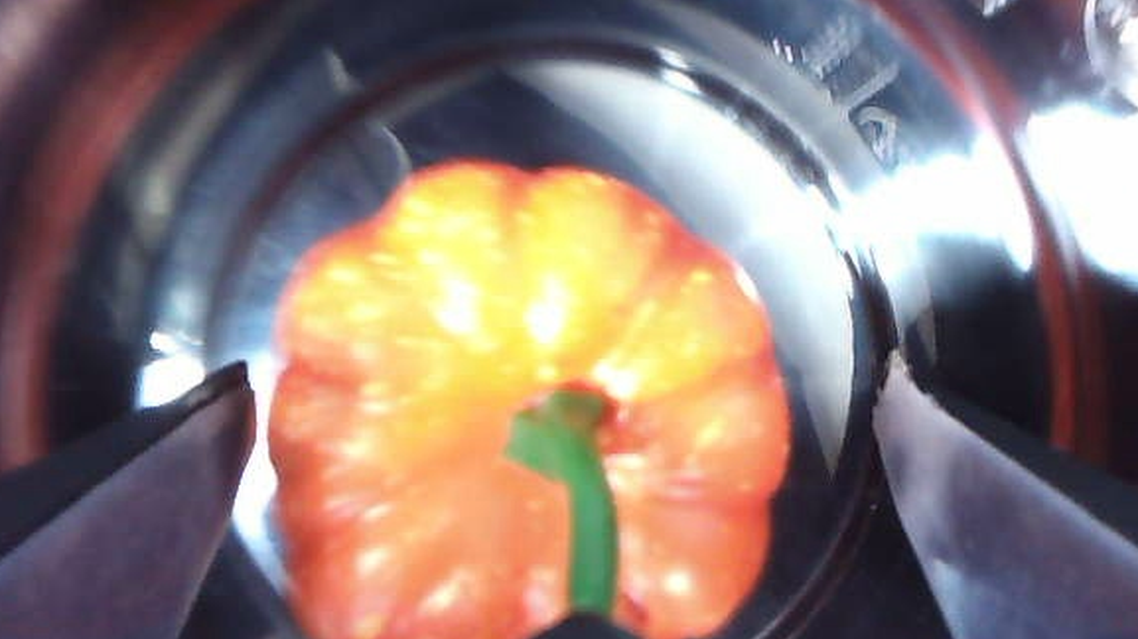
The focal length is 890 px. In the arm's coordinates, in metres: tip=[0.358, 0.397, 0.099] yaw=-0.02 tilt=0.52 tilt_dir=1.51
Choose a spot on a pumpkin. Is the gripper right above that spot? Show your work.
Pumpkin: at (531, 425)
Where the gripper would land: (569, 386)
Offset right in the picture ~ -0.005 m
Offset up in the picture ~ -0.003 m
Picture right, in the arm's axes = (cos(yaw), sin(yaw)) = (cos(-0.02), sin(-0.02)) = (1.000, -0.020)
Picture up, in the arm's axes = (-sin(yaw), cos(yaw)) = (0.020, 1.000)
Move = offset right * picture right + offset up * picture up = -0.005 * (1.000, -0.020) + (-0.003) * (0.020, 1.000) = (-0.005, -0.003) m
New position = tip + move = (0.358, 0.397) + (-0.005, -0.003) = (0.353, 0.394) m
Length of the move = sqrt((-0.005)**2 + (-0.003)**2) = 0.006 m
Lined up (within 0.02 m)? 0.006 < 0.02, so yes
